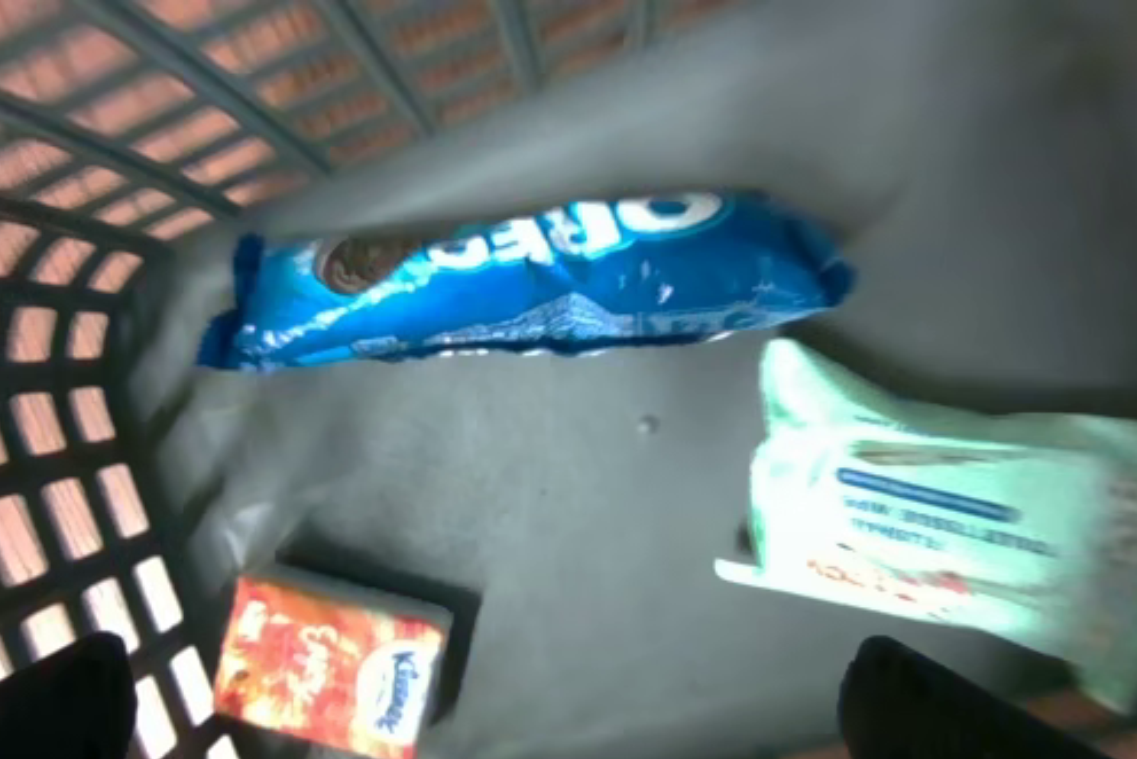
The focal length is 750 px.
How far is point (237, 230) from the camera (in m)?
0.265
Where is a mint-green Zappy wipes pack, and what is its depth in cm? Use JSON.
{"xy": [1014, 526], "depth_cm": 20.8}
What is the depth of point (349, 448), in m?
0.276
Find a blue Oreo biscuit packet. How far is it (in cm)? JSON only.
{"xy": [592, 276], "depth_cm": 21.9}
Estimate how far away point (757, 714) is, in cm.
25.7
